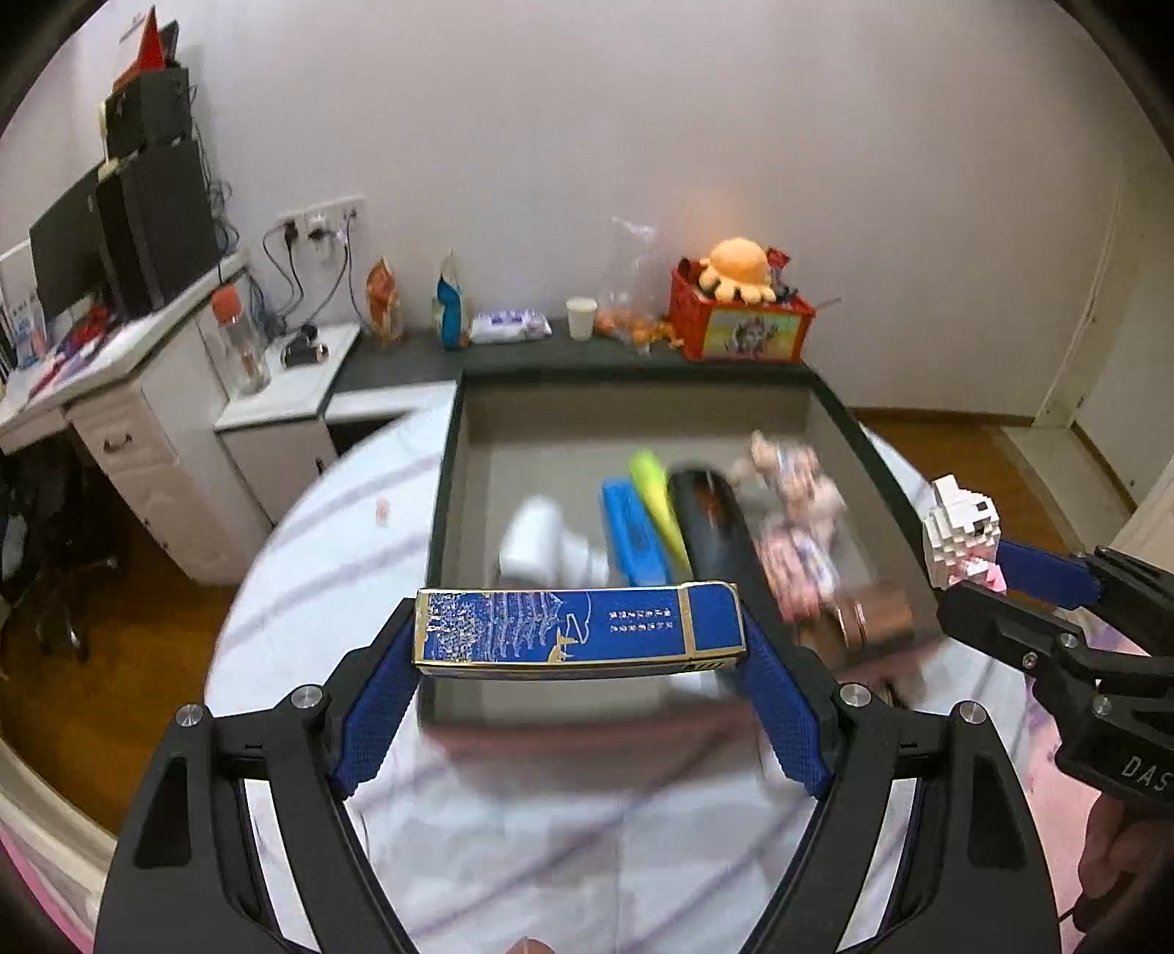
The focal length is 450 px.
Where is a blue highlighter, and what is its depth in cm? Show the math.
Location: (642, 561)
Edges: (609, 541), (654, 527)
Size in pixels = sqrt((654 - 609)**2 + (541 - 527)**2) = 47 px
Real size ~ 2.7 cm
Depth = focal length * real size / size in pixels = 450 * 2.7 / 47 = 25.9 cm
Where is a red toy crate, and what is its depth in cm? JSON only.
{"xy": [715, 329], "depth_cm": 96.7}
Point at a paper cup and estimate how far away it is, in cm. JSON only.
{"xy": [580, 310], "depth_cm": 101.8}
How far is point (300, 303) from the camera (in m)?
0.974
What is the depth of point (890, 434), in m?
1.515
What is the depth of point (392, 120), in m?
0.707
